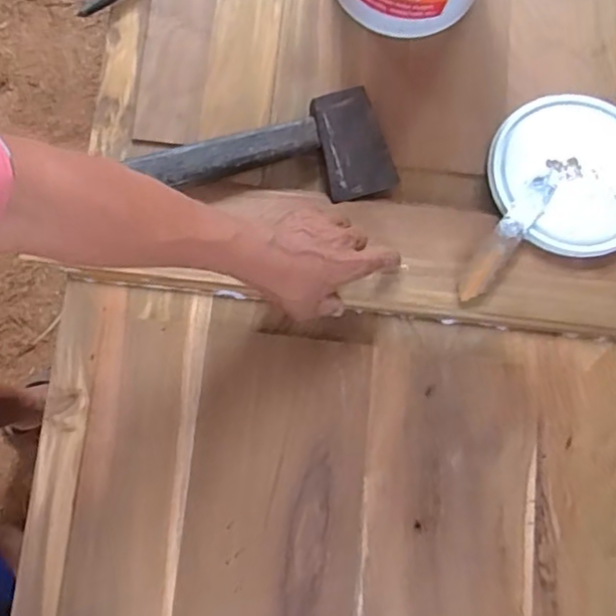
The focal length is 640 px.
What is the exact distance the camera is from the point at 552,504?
25.68 inches

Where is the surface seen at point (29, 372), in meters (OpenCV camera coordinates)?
(-0.560, 0.128, 1.261)

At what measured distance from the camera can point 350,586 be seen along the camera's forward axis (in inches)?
24.82

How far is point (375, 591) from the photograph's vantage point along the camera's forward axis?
2.073 feet

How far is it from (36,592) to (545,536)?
1.604ft

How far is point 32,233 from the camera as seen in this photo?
40.8 centimetres

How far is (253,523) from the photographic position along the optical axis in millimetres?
631

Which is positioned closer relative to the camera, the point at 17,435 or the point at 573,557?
the point at 573,557

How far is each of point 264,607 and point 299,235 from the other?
353 millimetres

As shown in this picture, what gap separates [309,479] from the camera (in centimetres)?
63.8

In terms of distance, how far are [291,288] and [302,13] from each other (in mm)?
338

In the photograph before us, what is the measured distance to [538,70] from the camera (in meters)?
0.718

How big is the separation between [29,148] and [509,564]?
22.22 inches

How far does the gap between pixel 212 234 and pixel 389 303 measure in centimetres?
23.6

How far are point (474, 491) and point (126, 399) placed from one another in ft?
1.162

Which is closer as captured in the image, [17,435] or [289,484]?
[289,484]

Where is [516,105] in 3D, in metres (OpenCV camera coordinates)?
(0.232, -0.228, 0.715)

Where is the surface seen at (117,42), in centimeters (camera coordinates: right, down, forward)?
(-21.2, -29.4, 67.4)

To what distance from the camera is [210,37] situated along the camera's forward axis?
2.220ft

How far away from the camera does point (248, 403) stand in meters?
0.641

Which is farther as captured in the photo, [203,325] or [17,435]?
[17,435]
